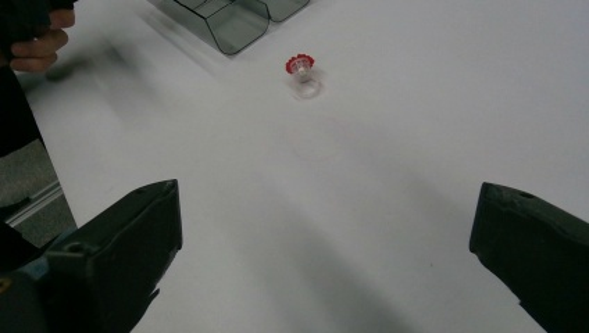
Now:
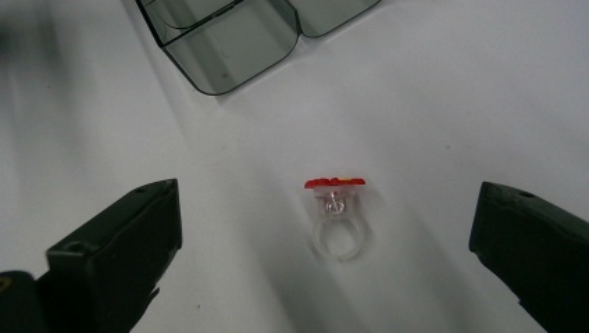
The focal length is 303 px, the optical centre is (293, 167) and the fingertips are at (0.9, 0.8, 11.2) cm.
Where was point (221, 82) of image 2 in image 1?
[230, 47]
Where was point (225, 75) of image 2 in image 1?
[231, 44]
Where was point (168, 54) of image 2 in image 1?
[205, 26]
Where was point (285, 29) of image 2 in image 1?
[260, 18]
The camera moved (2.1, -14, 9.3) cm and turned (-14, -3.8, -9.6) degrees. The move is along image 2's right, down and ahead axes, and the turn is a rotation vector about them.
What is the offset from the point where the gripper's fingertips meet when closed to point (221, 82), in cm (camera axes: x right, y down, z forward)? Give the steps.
Same point in image 1: (230, 47)
Lens distortion: small
Without the rotation = (230, 47) rotated by (14, 3.8, 9.6) degrees = (273, -57)
Shift in y = -57 − 82 = -139 px
Pixels from centre = -57 − 167 = -224 px
Depth = (focal length × move down − pixels from centre × move ahead) / shift = (303 × (-14) − (-224) × 9.3) / (-139) = (-4242 − (-2083.2)) / (-139) = -2158.8 / (-139) = 15.5 cm
Right of the camera = (x − centre x) × depth / focal length = (221 − 293) × 15.5 / 303 = -3.7 cm
Down from the camera = (y − centre y) × depth / focal length = (82 − 167) × 15.5 / 303 = -4.3 cm
Offset = (right, down, depth) − fingertips = (-3.7, -4.3, 15.5) − (0.9, 0.8, 11.2) = (-4.6, -5.1, 4.3) cm
If I closed now, would that point be between the fingertips? no
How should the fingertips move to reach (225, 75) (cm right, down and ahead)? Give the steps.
Same point in image 1: (231, 44)
Lens distortion: small
Without the rotation = (231, 44) rotated by (14, 3.8, 9.6) degrees = (275, -60)
Shift in y = -60 − 75 = -135 px
Pixels from centre = -60 − 167 = -227 px
Depth = (focal length × move down − pixels from centre × move ahead) / shift = (303 × (-14) − (-227) × 9.3) / (-135) = (-4242 − (-2111.1)) / (-135) = -2130.9 / (-135) = 15.8 cm
Right of the camera = (x − centre x) × depth / focal length = (225 − 293) × 15.8 / 303 = -3.5 cm
Down from the camera = (y − centre y) × depth / focal length = (75 − 167) × 15.8 / 303 = -4.8 cm
Offset = (right, down, depth) − fingertips = (-3.5, -4.8, 15.8) − (0.9, 0.8, 11.2) = (-4.4, -5.6, 4.6) cm
If I closed now, would that point be between the fingertips? no
